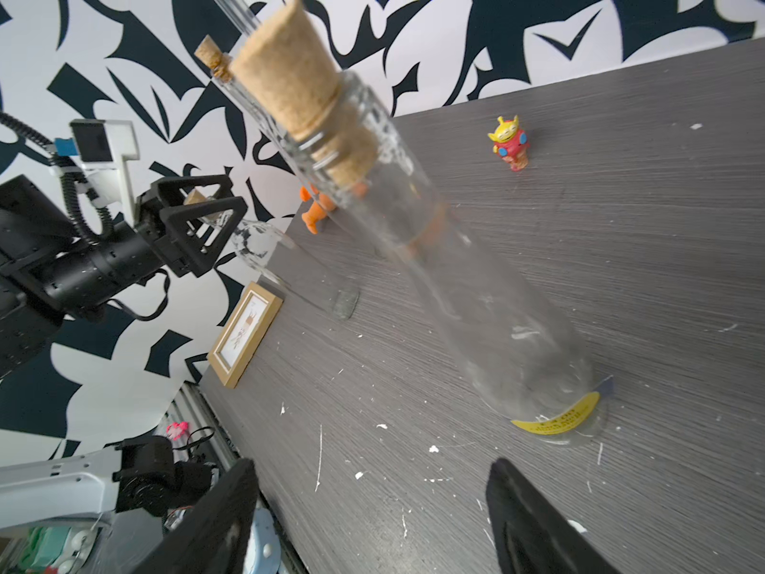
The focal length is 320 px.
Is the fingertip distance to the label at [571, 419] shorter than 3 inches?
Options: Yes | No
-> No
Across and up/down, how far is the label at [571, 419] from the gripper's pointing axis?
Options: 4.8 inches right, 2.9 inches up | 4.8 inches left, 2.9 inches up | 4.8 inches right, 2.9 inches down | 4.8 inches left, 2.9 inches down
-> 4.8 inches right, 2.9 inches down
